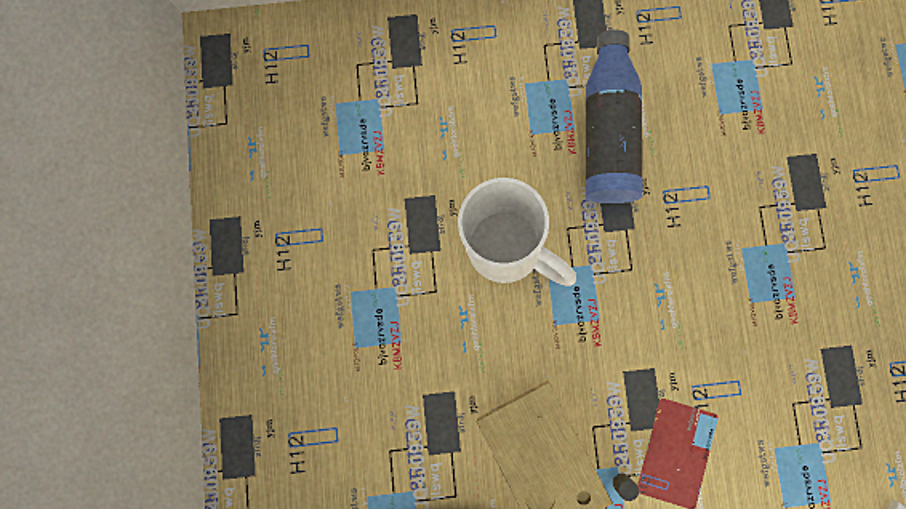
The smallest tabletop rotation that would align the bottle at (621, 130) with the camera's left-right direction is 88°.
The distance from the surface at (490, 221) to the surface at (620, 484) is 256 mm.
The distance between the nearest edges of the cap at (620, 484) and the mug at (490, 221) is 170 mm.
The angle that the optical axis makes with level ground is 80°.
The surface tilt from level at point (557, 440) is 0°.
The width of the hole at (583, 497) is 12 mm.
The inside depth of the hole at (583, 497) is 12 mm.
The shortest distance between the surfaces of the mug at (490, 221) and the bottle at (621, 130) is 50 mm.
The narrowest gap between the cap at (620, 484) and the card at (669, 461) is 5 mm.
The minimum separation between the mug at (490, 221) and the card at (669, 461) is 137 mm.
